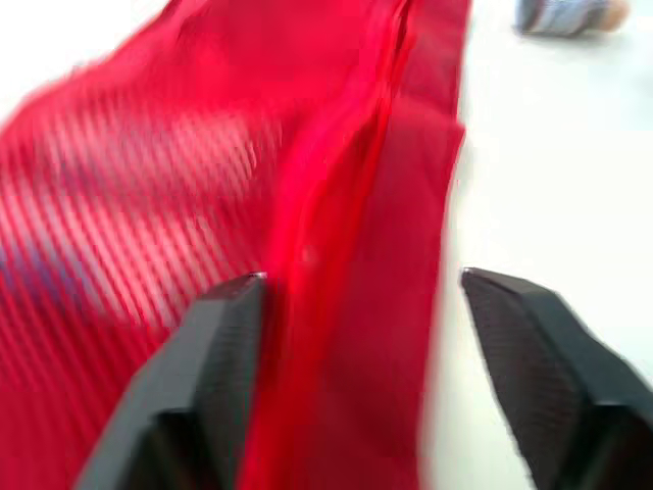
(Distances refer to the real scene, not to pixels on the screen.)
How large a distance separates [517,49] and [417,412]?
0.23 meters

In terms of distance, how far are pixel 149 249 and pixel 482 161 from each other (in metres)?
0.14

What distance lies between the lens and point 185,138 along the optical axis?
14.6 cm

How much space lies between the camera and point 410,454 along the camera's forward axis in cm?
11.1

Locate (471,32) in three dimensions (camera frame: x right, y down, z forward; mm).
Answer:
(91, -136, 251)

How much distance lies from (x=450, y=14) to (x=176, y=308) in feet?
0.81

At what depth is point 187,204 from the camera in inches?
5.21

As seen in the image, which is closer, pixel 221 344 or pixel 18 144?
pixel 221 344

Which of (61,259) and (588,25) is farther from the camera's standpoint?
(588,25)

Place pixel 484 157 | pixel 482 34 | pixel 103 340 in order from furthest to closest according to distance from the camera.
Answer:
1. pixel 482 34
2. pixel 484 157
3. pixel 103 340

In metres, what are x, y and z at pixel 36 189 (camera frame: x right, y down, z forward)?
(-0.094, -0.019, 0.129)

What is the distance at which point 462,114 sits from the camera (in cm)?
20.2

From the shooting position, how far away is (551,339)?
6.7cm

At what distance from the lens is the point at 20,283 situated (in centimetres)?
11.6

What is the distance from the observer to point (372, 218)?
147 mm

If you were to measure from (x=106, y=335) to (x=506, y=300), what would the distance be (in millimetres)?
102

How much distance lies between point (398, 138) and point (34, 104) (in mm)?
146

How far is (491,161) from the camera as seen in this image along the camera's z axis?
0.599 ft

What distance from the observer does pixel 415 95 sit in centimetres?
19.9

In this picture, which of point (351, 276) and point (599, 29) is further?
point (599, 29)

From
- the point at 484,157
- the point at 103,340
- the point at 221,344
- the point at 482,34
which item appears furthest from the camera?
the point at 482,34

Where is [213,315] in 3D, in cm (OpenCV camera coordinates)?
(-2.1, 1.2, 7.3)

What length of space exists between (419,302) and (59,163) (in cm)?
13.1
